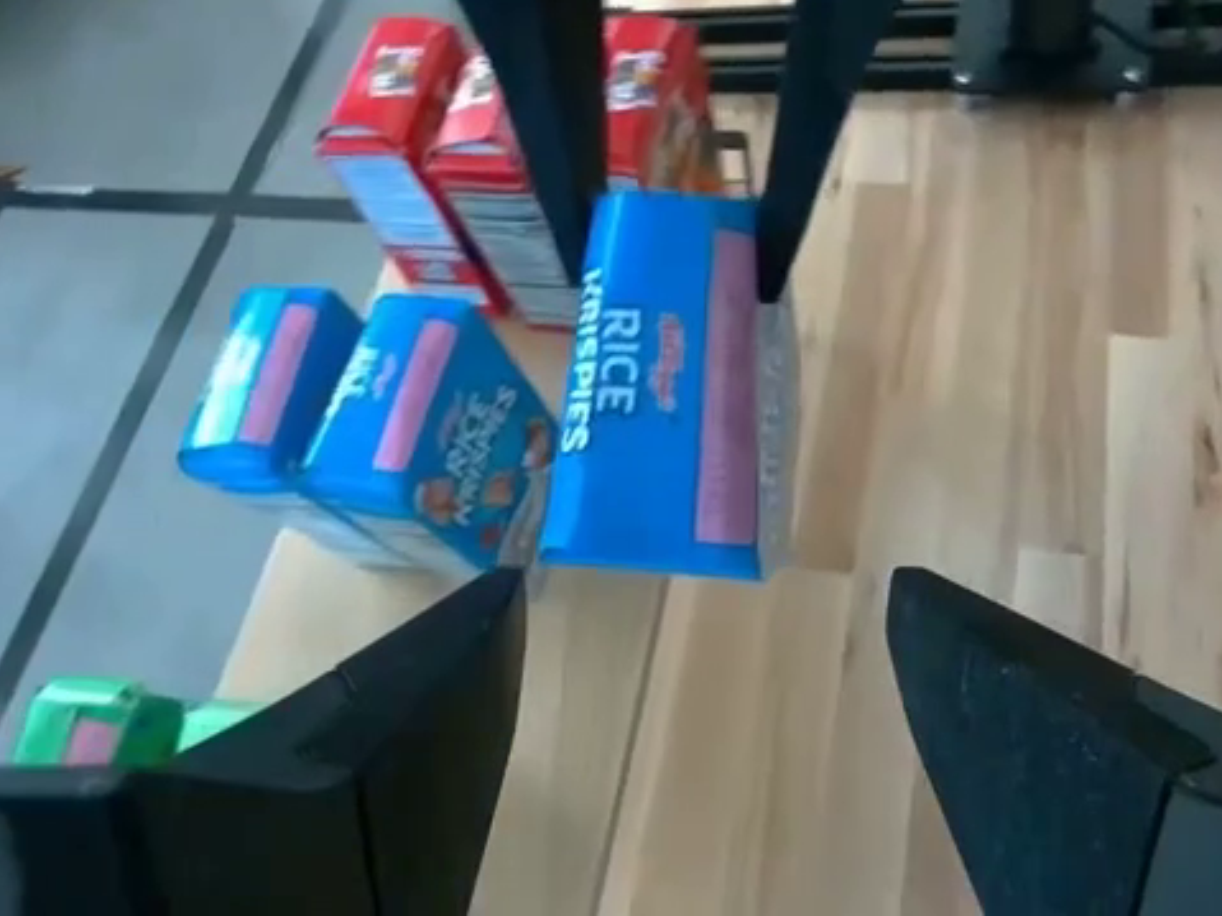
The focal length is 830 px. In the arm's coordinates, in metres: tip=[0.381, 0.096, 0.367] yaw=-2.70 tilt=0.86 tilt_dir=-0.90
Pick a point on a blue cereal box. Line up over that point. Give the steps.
Blue cereal box: at (669, 503)
Spot straight below the gripper: (849, 820)
Error right in the image ≈ -0.012 m
Error up in the image ≈ 0.027 m
Image right, in the arm's axes = (cos(yaw), sin(yaw)) = (cos(-2.70), sin(-2.70)) = (-0.904, -0.427)
Image up, in the arm's axes = (-sin(yaw), cos(yaw)) = (0.427, -0.904)
Move = error right × image right + error up × image up = -0.012 × (-0.904, -0.427) + 0.027 × (0.427, -0.904) = (0.022, -0.019) m
Goal = tip + move = (0.381, 0.096) + (0.022, -0.019) = (0.403, 0.077) m
Distance to move = √(0.022² + (-0.019)²) = 0.029 m
Lined up before the move (within 0.02 m)? 0.029 ≥ 0.02, so no
